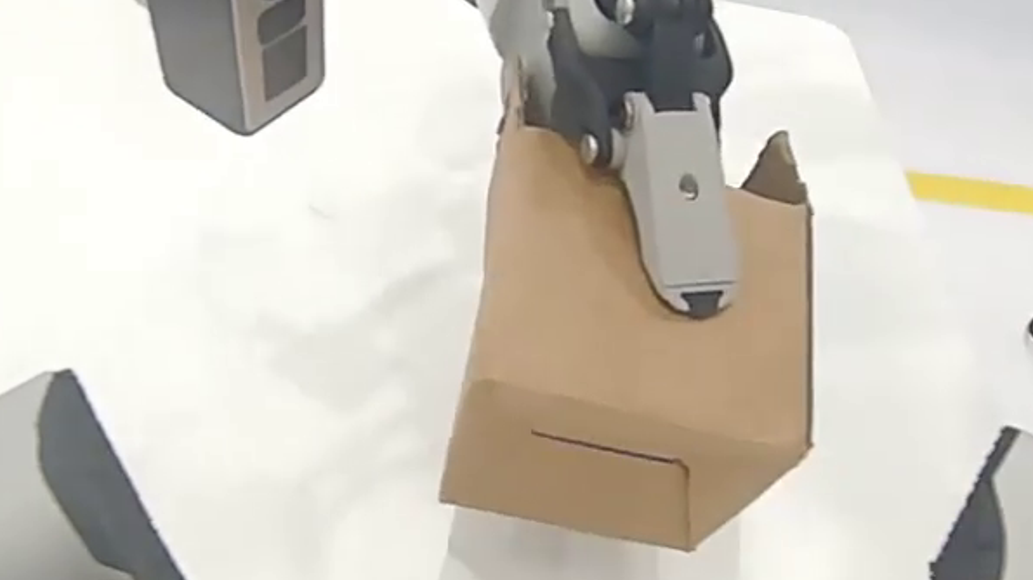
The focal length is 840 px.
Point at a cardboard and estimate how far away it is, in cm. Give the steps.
Location: (618, 417)
Endpoints: (480, 302), (811, 355)
Size in the image = √((811 - 480)² + (355 - 302)²) = 335 px
Actual size ≈ 8.1 cm
Depth = focal length × actual size / size in the image = 840 × 8.1 / 335 = 20.3 cm
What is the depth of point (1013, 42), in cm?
217.4
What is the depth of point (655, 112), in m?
0.198
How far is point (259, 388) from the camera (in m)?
0.308
